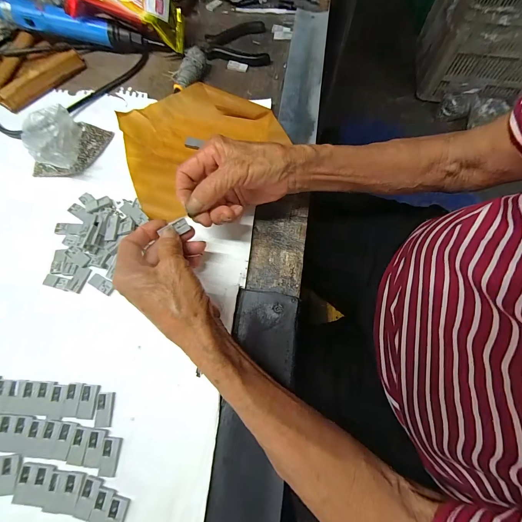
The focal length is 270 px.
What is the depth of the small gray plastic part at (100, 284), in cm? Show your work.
Opposite edges: (91, 277), (113, 291)
Real size ≈ 2.8 cm
Size in the image = sqrt((113 - 91)^2 + (291 - 277)^2) = 26 px
Depth = focal length * real size / size in the image = 270 * 2.8 / 26 = 29.1 cm
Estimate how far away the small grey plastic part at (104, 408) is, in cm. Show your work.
Opposite edges: (107, 392), (101, 428)
Real size ≈ 3.2 cm
Size in the image = sqrt((107 - 101)^2 + (428 - 392)^2) = 36 px
Depth = focal length * real size / size in the image = 270 * 3.2 / 36 = 24.0 cm
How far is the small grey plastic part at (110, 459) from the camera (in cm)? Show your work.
Opposite edges: (114, 437), (105, 477)
Real size ≈ 3.4 cm
Size in the image = sqrt((114 - 105)^2 + (477 - 437)^2) = 41 px
Depth = focal length * real size / size in the image = 270 * 3.4 / 41 = 22.4 cm
